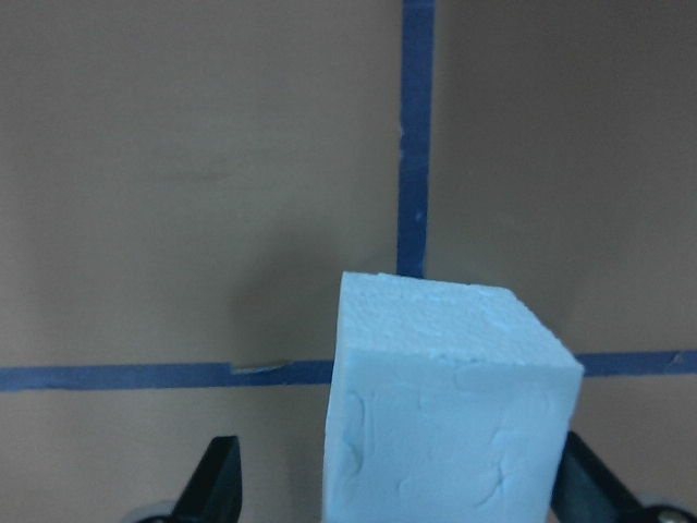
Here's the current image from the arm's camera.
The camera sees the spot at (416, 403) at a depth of 0.12 m.
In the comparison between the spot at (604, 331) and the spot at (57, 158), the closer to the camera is the spot at (57, 158).
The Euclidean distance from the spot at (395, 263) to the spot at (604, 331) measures 0.08 m.
